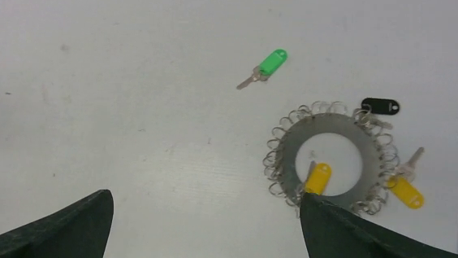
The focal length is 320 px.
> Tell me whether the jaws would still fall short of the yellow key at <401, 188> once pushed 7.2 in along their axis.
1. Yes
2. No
2
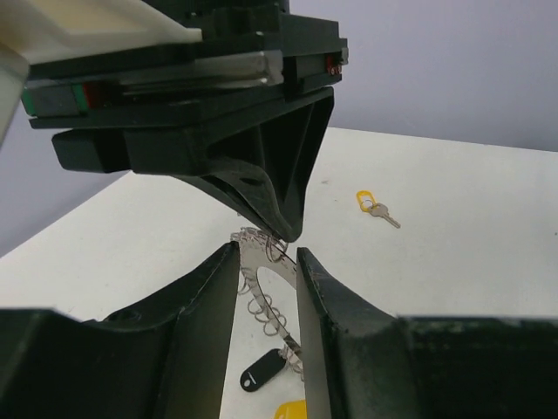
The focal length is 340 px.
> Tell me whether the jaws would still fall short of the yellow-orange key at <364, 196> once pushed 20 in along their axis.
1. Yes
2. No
2
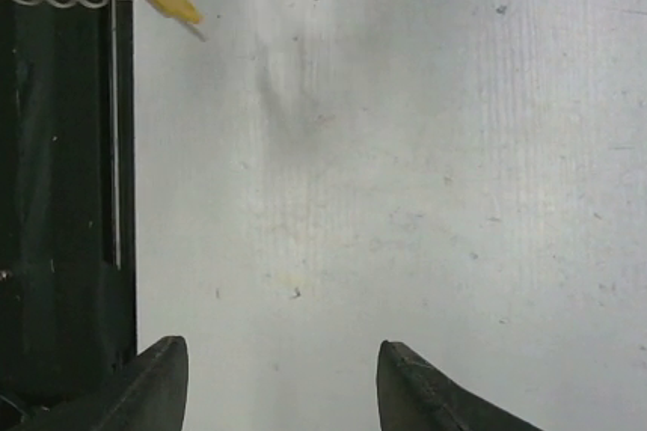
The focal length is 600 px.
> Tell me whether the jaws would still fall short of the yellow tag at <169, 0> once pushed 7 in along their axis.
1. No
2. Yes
2
